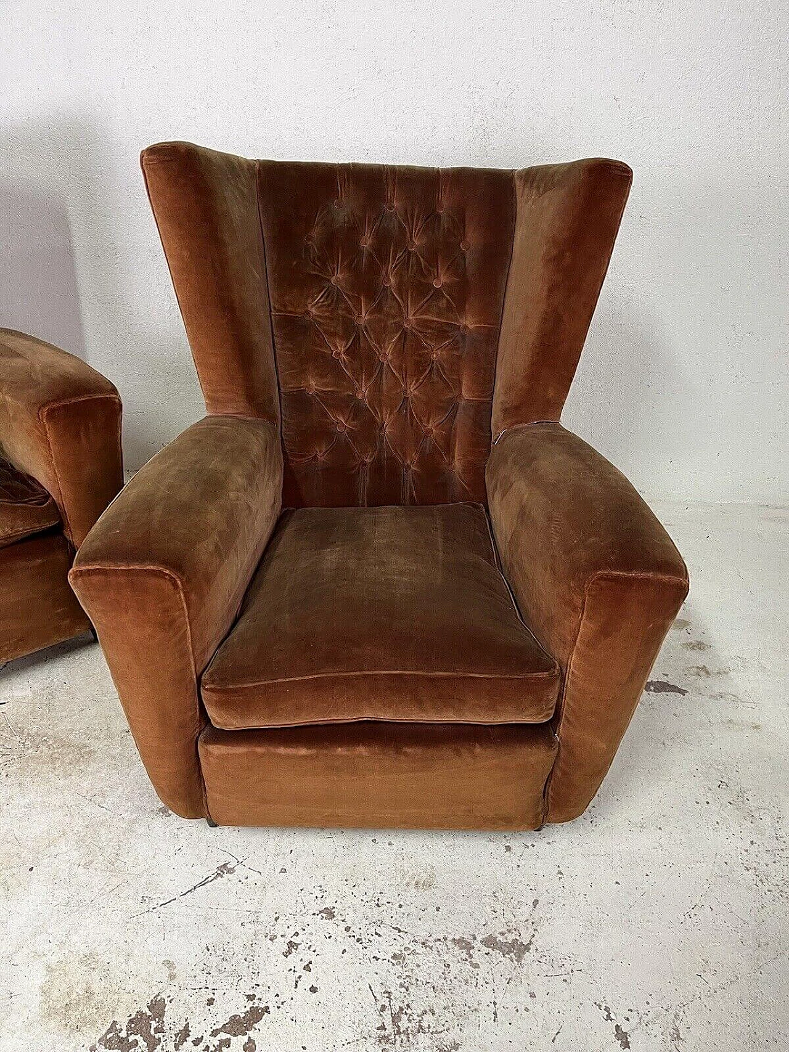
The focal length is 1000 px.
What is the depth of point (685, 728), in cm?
184.9
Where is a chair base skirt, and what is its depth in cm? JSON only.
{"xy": [379, 774], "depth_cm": 146.9}
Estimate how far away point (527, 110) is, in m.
2.259
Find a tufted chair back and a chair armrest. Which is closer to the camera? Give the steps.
Tufted chair back: at (382, 307), depth ≈ 188.0 cm
Chair armrest: at (584, 590), depth ≈ 134.5 cm
Comparison: 134.5 < 188.0
Closer to the camera: chair armrest
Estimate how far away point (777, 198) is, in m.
2.364
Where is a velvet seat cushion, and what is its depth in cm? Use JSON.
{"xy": [381, 627], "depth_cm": 144.1}
